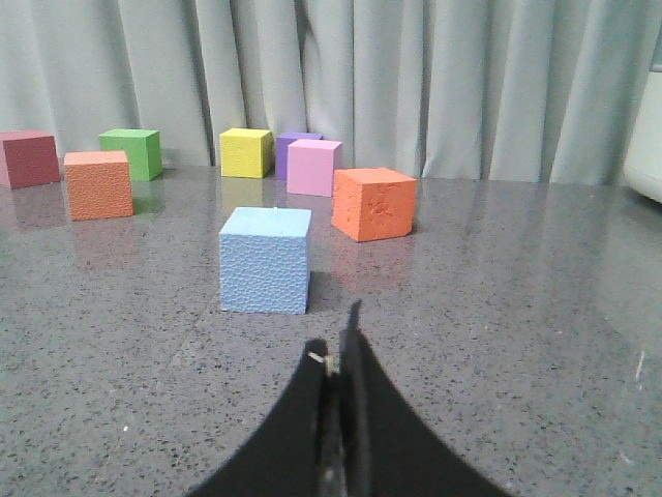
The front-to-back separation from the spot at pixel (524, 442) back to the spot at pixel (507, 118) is 48 cm.
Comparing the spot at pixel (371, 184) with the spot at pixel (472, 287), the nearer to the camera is the spot at pixel (472, 287).
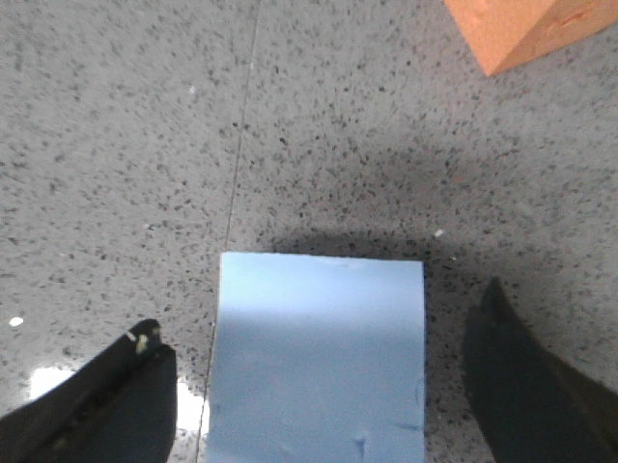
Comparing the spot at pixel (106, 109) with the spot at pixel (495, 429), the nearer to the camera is the spot at pixel (495, 429).
